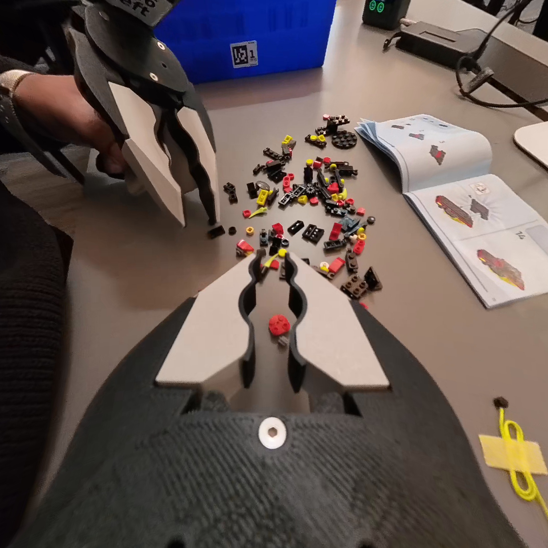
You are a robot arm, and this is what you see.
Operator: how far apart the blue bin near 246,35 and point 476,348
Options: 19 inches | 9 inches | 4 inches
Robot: 19 inches
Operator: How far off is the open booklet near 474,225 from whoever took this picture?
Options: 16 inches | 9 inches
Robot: 9 inches
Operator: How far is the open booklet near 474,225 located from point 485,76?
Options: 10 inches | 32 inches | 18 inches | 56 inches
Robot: 10 inches
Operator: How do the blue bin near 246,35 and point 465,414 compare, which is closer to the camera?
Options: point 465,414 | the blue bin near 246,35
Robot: point 465,414
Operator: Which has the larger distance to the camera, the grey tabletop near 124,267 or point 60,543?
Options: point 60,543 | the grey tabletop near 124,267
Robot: the grey tabletop near 124,267
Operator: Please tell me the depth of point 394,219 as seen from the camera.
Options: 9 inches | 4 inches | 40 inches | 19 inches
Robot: 9 inches
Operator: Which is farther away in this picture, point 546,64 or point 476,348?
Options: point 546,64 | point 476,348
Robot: point 546,64
